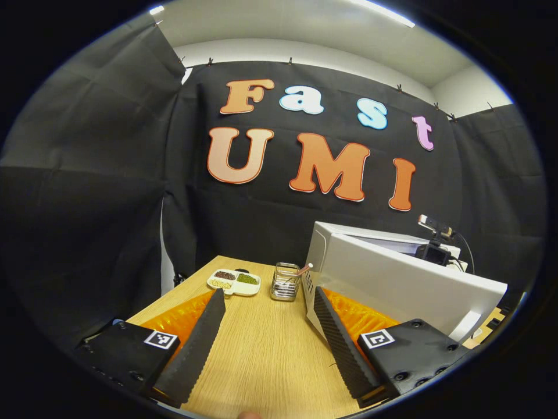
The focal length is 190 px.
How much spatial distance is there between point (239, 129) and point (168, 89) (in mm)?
504

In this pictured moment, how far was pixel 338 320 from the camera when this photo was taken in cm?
9.4

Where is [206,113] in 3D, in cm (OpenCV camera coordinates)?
(-37.0, -57.2, 79.8)

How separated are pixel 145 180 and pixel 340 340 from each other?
2.832ft

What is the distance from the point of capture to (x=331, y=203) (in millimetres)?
823

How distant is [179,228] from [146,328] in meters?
0.895

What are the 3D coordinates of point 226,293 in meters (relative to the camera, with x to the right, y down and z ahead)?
(-0.134, 0.250, 0.430)

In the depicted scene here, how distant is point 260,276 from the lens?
641mm

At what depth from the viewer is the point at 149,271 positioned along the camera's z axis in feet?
2.291

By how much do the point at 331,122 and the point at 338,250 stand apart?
0.773 meters

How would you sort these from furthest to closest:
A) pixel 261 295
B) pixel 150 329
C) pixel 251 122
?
1. pixel 251 122
2. pixel 261 295
3. pixel 150 329

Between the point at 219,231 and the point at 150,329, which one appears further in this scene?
the point at 219,231

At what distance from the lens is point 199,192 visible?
0.825 m

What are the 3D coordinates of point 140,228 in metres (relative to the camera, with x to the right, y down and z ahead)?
(-0.598, 0.094, 0.639)

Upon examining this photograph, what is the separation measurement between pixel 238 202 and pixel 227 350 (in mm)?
681

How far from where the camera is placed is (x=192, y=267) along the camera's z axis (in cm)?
89.7

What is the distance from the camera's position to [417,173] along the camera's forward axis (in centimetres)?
82.6

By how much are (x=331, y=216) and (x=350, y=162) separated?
31.0 centimetres

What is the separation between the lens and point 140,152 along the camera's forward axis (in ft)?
1.936

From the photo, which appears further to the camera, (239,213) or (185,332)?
(239,213)

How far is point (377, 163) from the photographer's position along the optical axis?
0.823 m

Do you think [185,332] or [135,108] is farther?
[135,108]

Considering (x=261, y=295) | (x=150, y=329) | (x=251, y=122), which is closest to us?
(x=150, y=329)
